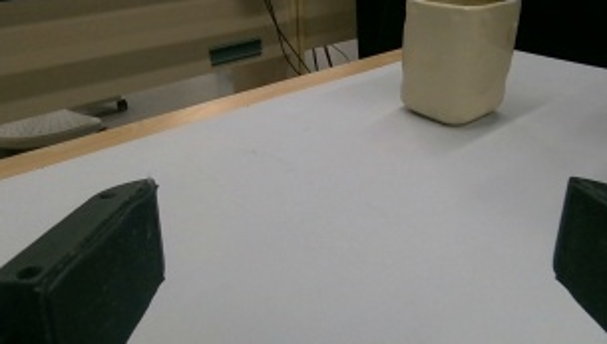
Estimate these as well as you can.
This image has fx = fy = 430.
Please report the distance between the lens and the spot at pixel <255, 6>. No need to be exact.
The spot at pixel <255, 6> sits about 153 cm away.
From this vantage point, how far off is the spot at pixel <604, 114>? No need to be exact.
41 cm, roughly.
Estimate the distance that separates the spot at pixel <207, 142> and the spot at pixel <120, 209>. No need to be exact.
~32 cm
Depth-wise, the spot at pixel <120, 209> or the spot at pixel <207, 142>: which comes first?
It looks like the spot at pixel <120, 209> is nearer.
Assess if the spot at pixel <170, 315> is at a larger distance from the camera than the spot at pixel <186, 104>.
no
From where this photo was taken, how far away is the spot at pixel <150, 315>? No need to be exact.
22 cm from the camera.
